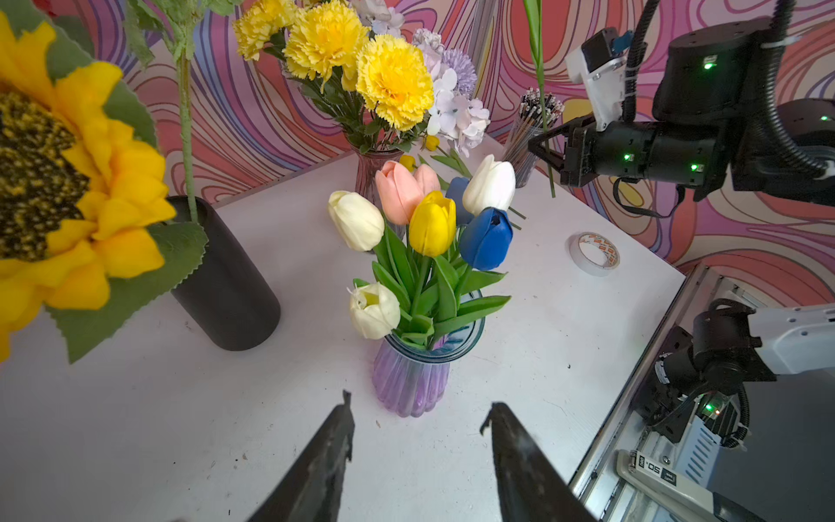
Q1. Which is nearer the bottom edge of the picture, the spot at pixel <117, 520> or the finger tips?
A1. The spot at pixel <117, 520> is closer to the bottom edge than the finger tips.

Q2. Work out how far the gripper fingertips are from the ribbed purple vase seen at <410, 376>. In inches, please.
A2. About 9.2 inches from the ribbed purple vase seen at <410, 376>.

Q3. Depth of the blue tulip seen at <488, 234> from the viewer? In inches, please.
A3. It's roughly 7.2 inches from the lens.

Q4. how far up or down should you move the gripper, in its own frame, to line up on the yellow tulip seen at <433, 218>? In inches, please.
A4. Estimate: 0.9 inches up.

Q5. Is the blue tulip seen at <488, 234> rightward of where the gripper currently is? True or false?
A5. true

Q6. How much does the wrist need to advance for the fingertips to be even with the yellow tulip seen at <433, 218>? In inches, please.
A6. The yellow tulip seen at <433, 218>: 4.7 inches.

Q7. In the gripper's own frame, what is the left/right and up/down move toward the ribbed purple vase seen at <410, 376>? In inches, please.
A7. To center the ribbed purple vase seen at <410, 376> on the tool axis, the gripper moves 0.4 inches to the left and 6.5 inches down.

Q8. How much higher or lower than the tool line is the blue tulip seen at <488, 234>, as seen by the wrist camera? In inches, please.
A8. Just 0.7 inches up.

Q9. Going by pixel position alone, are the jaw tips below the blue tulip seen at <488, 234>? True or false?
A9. True.

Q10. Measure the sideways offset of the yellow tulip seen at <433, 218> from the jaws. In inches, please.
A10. About 0.4 inches to the right, I think.

